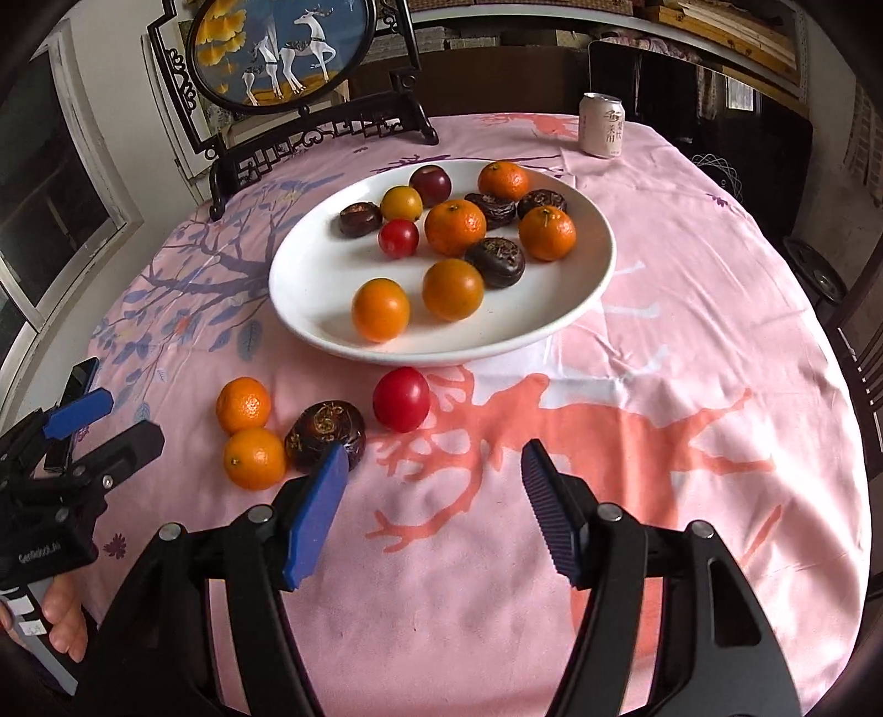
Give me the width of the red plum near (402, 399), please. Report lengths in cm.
2.9
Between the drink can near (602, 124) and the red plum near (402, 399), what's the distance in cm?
43.5
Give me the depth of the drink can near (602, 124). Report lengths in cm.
32.7
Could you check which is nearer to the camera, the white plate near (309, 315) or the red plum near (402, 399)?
red plum
